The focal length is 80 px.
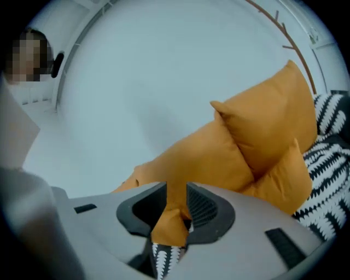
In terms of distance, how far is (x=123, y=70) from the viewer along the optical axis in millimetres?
444
